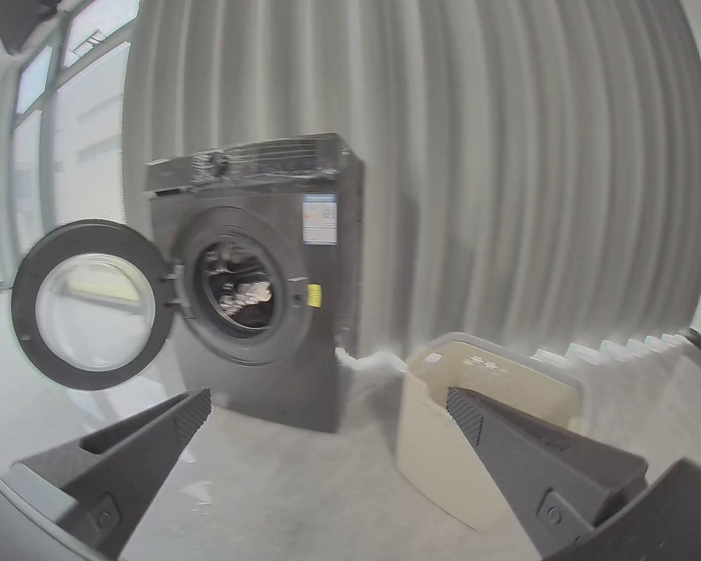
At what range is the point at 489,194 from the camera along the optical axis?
0.86 meters

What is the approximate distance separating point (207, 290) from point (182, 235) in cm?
19.2

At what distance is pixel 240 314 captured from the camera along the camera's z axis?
2.607ft

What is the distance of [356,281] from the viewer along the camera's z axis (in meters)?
0.86

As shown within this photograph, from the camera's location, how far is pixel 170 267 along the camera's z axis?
25.32 inches

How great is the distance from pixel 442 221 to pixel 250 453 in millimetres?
1041

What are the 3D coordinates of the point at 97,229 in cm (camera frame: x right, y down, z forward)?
(-60.6, -11.2, 43.7)

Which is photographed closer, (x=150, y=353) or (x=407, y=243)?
(x=150, y=353)

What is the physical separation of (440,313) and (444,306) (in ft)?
0.13

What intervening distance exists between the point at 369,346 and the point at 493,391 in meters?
0.59

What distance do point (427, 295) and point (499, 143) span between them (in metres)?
0.65

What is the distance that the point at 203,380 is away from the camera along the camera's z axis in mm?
768

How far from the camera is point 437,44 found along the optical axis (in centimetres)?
71.4

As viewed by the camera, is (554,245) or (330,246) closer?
(330,246)

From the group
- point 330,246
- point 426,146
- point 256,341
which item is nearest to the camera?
point 330,246

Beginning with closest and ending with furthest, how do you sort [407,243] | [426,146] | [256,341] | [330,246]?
[330,246] → [256,341] → [426,146] → [407,243]

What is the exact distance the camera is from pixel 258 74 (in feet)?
2.69

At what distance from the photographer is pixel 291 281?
607 millimetres

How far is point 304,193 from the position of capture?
527mm

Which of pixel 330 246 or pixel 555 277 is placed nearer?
pixel 330 246

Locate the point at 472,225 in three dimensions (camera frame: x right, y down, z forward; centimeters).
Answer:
(46.5, -20.3, 91.9)

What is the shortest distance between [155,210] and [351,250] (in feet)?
1.92

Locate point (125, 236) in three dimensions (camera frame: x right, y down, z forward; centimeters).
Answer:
(-56.7, -10.4, 50.2)
